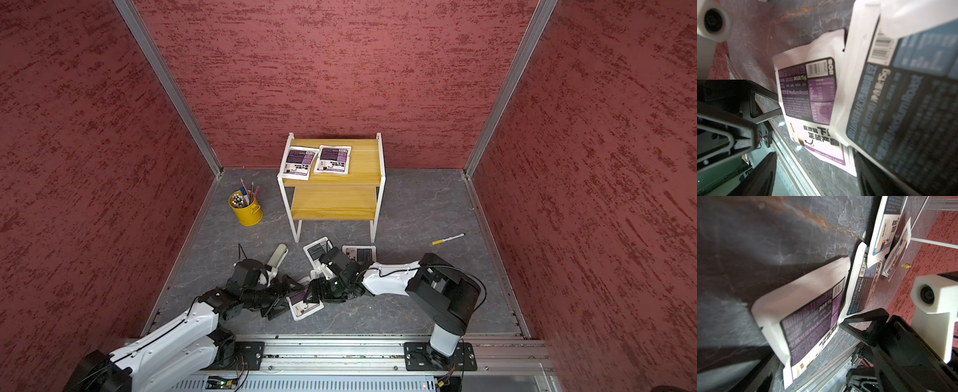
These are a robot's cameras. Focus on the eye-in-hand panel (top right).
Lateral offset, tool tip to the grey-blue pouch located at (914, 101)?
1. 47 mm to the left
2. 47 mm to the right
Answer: 2. 47 mm to the right
